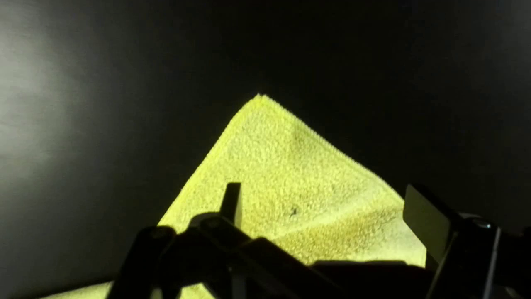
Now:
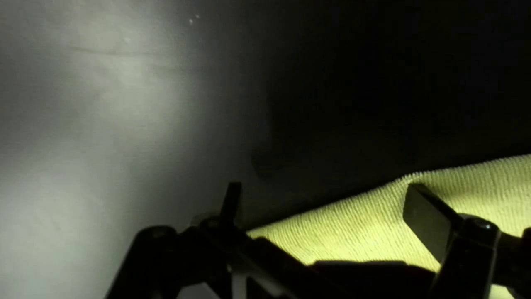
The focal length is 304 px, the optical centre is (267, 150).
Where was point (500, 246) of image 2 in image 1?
on the gripper
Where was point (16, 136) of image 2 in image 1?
out of view
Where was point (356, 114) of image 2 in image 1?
[93, 225]
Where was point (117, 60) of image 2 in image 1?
out of view
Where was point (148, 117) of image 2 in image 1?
out of view
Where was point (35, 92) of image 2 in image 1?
out of view
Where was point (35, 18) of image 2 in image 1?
out of view
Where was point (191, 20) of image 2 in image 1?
out of view
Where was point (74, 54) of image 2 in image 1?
out of view
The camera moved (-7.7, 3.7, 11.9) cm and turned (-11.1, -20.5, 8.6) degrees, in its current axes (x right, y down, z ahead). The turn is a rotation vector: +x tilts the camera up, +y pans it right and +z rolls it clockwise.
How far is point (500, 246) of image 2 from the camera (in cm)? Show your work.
In image 1: it moves with the camera, so can't triangulate
Estimated depth ≈ 11.1 cm
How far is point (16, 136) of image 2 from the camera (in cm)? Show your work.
In image 1: out of view, so can't triangulate
Estimated depth ≈ 17.7 cm
